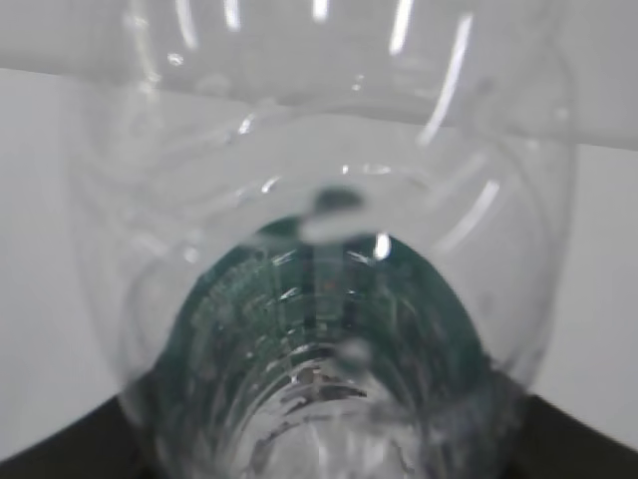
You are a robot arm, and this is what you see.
Prompt: Depth reading at point column 4, row 352? [centimeters]
Response: Approx. 30.7cm.

Prompt: Depth reading at point column 525, row 298? [centimeters]
Response: Approx. 38.4cm.

Prompt: i need the depth for point column 555, row 15
[centimeters]
Response: Approx. 40.7cm.

Prompt: what is distance between point column 555, row 15 and point column 590, row 304
[centimeters]
Response: Approx. 23.9cm.

